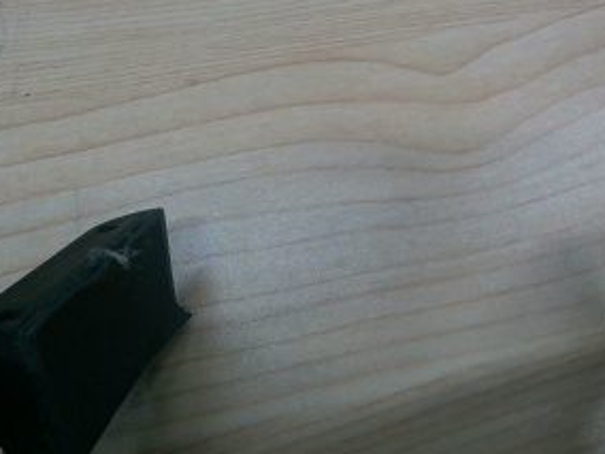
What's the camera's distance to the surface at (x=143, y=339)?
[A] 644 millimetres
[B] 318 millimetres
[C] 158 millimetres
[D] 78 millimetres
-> D
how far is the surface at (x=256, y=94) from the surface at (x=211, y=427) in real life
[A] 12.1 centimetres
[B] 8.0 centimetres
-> B
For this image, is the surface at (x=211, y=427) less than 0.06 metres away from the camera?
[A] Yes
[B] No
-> B
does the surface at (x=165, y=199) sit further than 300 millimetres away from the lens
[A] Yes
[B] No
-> B
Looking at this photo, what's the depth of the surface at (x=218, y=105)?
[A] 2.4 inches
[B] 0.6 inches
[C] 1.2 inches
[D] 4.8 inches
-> D
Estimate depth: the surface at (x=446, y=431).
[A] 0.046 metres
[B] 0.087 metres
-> B
